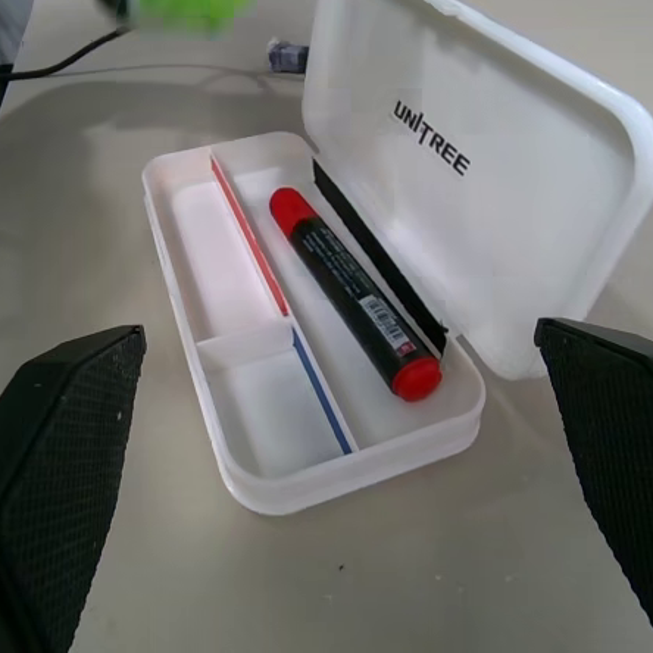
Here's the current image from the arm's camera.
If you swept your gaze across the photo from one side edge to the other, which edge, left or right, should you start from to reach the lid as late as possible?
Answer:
left
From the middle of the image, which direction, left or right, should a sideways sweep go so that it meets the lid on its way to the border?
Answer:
right
